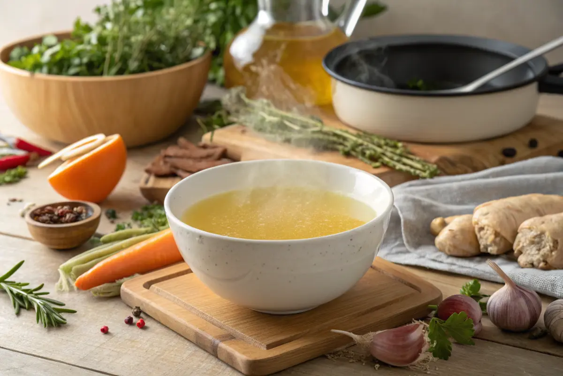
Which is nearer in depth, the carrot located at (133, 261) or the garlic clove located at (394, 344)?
The garlic clove.
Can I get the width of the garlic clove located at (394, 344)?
Approx. 22 millimetres.
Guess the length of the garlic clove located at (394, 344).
Approx. 58 millimetres.
